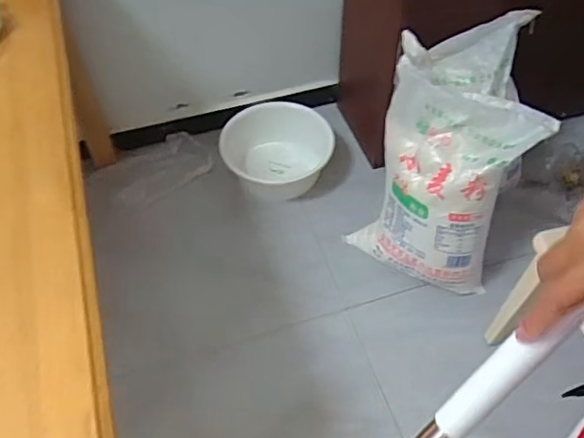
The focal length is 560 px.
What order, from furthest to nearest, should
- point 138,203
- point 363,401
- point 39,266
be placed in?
1. point 138,203
2. point 363,401
3. point 39,266

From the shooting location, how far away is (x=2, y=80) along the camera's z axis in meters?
0.958

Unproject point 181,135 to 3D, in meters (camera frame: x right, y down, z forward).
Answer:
(-0.381, -0.289, 1.911)

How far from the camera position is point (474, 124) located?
1314mm

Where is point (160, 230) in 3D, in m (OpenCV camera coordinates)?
(-0.401, 0.036, 1.692)

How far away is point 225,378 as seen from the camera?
1413 millimetres

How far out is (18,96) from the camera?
0.958 m

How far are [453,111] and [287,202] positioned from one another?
658 mm

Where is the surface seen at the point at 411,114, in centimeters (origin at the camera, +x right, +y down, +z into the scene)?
(29.2, -25.7, 136.1)

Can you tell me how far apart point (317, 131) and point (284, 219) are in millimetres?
317

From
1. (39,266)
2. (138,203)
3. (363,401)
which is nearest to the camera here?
(39,266)

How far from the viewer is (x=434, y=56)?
1418 mm

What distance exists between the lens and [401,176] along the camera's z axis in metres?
1.429

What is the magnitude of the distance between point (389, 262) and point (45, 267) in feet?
3.538

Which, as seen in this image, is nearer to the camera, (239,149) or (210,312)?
(210,312)

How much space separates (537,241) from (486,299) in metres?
0.415

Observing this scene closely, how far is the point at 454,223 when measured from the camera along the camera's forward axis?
1.376m

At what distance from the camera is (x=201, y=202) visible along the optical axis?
1.772 m

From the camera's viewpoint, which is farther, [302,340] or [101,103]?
[101,103]

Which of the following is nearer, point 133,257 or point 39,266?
point 39,266

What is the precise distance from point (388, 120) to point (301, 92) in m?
0.642

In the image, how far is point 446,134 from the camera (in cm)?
133.3

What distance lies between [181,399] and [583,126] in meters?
1.620
